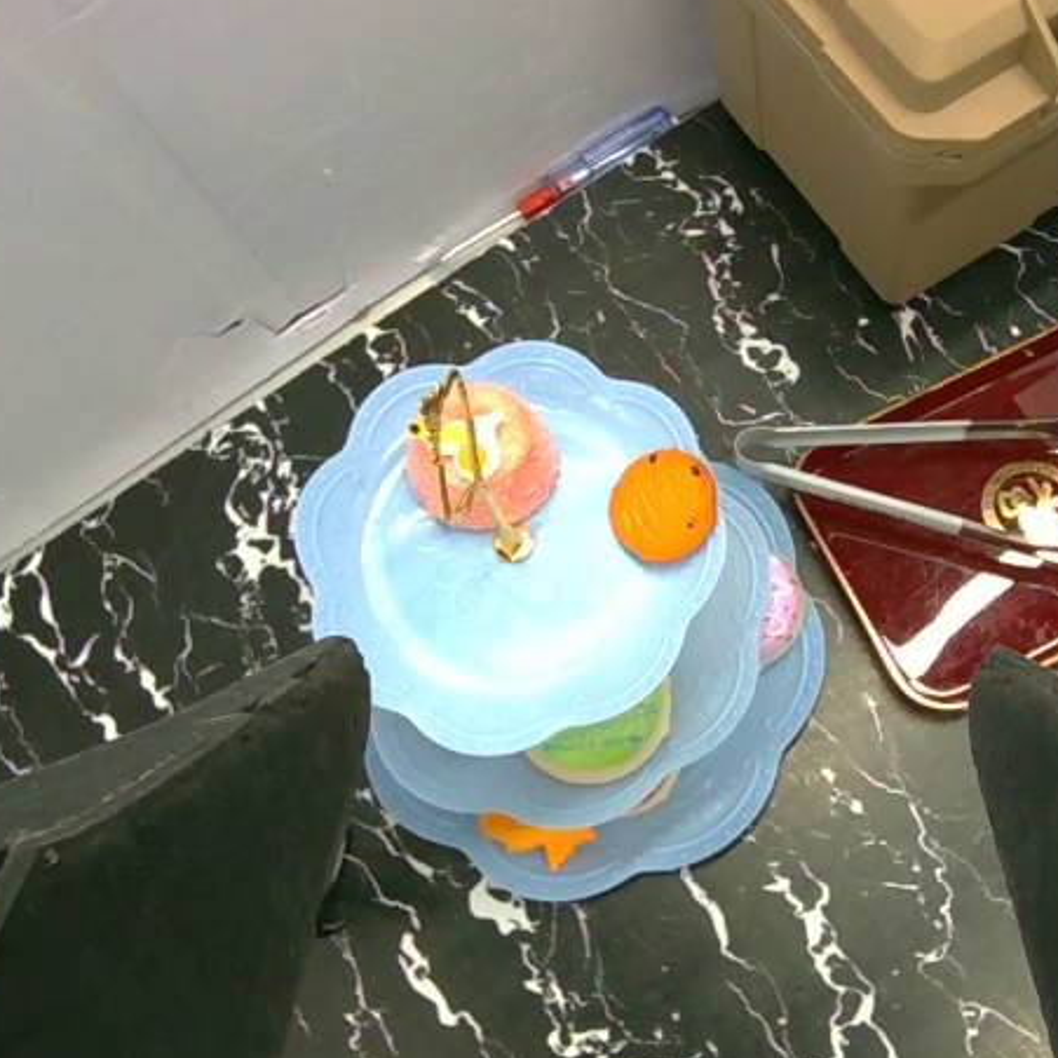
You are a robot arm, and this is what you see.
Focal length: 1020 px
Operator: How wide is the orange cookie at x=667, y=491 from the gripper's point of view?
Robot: About 4 centimetres
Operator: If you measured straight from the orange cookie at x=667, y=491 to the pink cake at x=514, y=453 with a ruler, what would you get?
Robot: About 6 centimetres
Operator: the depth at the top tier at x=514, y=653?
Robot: About 36 centimetres
